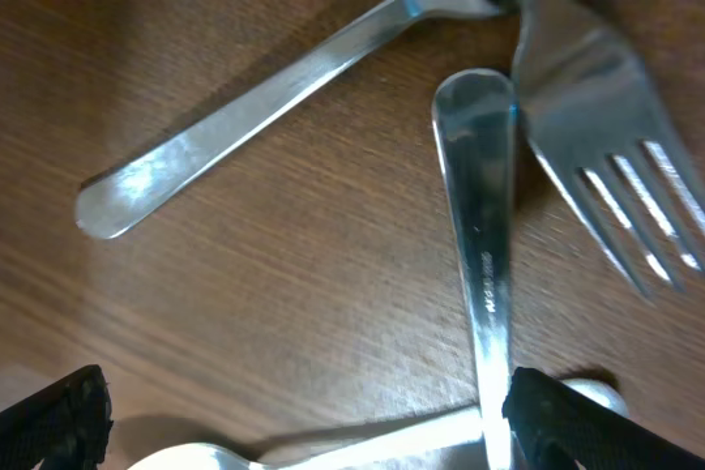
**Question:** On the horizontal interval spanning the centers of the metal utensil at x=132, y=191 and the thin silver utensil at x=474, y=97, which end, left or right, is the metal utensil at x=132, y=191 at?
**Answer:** left

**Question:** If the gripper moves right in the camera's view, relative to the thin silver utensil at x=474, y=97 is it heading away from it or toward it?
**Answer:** toward it

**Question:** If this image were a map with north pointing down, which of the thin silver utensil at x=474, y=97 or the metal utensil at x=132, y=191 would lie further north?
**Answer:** the metal utensil

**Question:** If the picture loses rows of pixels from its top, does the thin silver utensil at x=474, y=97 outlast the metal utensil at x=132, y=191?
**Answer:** no

